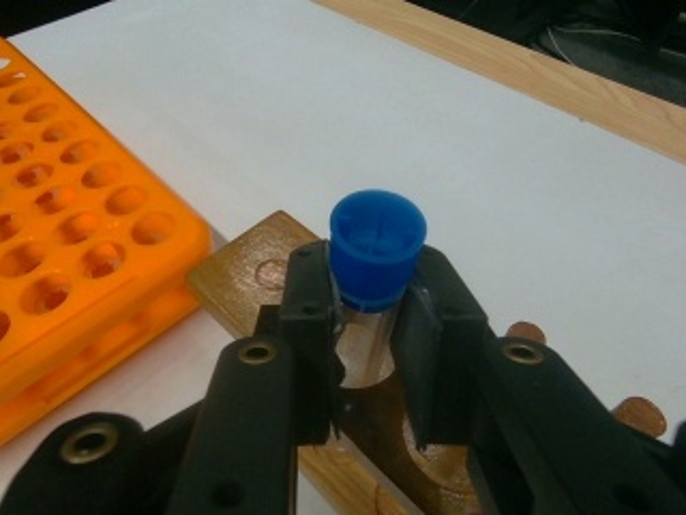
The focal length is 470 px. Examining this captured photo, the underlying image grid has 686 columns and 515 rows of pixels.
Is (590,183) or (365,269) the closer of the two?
(365,269)

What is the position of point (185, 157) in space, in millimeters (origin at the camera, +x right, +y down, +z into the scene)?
(-98, -62, 283)

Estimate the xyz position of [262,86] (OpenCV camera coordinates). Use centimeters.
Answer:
(-5.9, -12.4, 33.4)

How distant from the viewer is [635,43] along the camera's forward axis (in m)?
1.668

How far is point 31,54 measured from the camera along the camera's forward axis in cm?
36.3

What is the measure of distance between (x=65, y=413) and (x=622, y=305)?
247mm

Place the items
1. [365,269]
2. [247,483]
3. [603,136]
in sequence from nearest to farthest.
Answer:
[247,483]
[365,269]
[603,136]

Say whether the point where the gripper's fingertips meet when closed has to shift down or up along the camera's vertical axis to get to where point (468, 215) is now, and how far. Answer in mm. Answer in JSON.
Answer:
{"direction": "up", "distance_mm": 29}

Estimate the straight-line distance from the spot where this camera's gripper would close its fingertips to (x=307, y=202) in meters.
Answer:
0.154

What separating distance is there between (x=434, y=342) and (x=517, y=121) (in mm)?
275

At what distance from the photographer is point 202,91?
33.0cm

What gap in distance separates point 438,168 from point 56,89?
218 mm

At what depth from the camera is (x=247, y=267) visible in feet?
0.404

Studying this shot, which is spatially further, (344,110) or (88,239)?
(344,110)

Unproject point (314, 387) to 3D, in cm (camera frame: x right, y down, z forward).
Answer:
(-0.5, 2.1, 7.6)

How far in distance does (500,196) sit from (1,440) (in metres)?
0.256

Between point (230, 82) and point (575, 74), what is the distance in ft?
0.901

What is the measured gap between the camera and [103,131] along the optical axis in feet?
0.722

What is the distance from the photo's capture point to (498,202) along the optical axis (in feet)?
0.859

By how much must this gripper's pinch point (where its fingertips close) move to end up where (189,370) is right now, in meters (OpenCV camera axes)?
(-0.068, 0.042, 0.083)

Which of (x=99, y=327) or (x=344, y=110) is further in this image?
(x=344, y=110)

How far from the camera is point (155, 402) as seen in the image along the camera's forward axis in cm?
18.6

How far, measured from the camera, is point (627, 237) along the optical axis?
0.810 feet

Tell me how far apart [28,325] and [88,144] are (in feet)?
0.334

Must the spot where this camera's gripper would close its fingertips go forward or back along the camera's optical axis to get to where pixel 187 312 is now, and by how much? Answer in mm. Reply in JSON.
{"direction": "forward", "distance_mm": 83}

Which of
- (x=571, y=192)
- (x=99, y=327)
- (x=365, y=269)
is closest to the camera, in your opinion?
(x=365, y=269)

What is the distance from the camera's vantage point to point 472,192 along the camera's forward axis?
266mm
